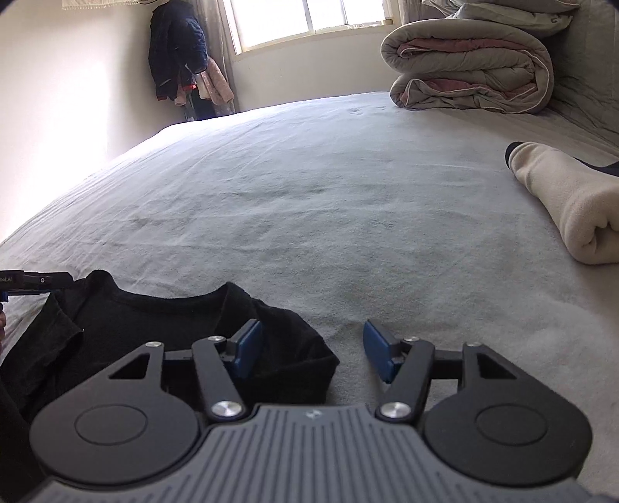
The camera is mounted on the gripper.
**Could you estimate how far the surface at (77,274) is from the camera?
A) 13.1 centimetres
B) 19.3 centimetres
C) 28.5 centimetres**
C

**How much more distant from the viewpoint is the surface at (324,59) than the surface at (497,217)?
A) 170.6 centimetres
B) 20.0 centimetres
C) 83.4 centimetres
D) 40.8 centimetres**
A

**From the camera's viewpoint, is the surface at (452,365) closer in than the surface at (176,180)?
A) No
B) Yes**
B

**What distance is the surface at (359,81) from the camera at?
A) 194.5 centimetres
B) 117.1 centimetres**
A

